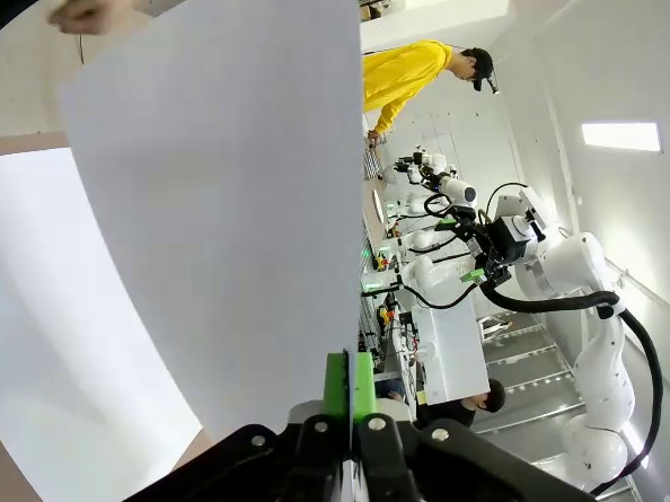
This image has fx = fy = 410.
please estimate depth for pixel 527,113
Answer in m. About 4.31 meters.
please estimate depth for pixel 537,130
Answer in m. 4.18 meters, roughly.
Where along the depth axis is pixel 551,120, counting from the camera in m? Around 3.67 meters.
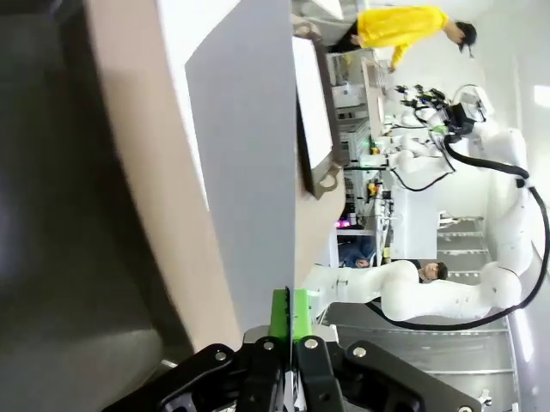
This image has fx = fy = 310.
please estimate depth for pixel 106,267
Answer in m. About 0.24 meters.
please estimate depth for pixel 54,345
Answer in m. 0.18 meters, roughly.
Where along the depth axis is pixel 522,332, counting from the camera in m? Around 2.87 meters.
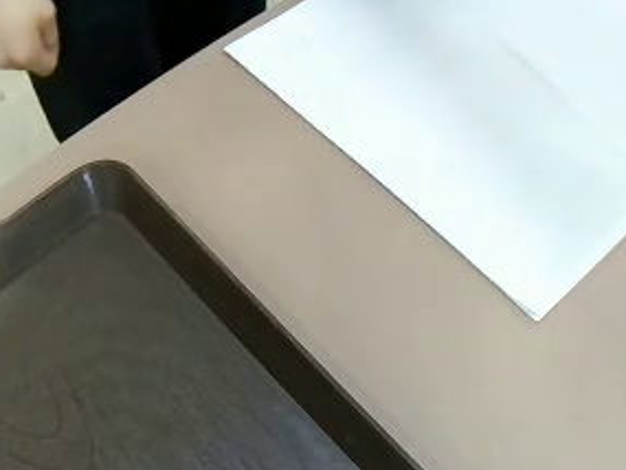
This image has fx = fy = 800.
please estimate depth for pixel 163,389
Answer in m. About 0.44 meters.
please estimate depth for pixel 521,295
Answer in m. 0.48 meters, roughly.
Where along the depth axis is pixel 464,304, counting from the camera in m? Around 0.48 meters.
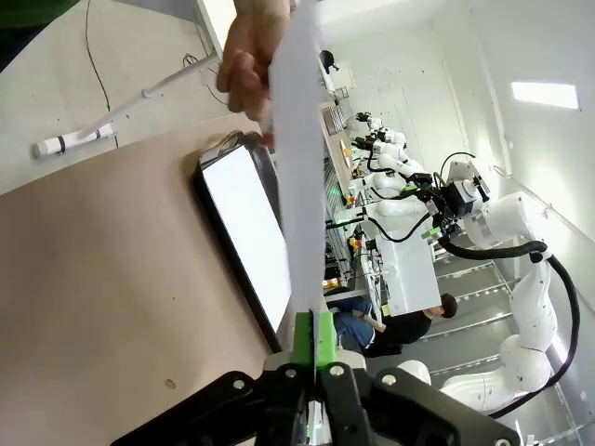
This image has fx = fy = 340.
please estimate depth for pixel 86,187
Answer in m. About 0.28 meters.
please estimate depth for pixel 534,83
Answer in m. 2.40 meters, roughly.
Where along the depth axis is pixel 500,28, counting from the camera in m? Around 2.61 meters.
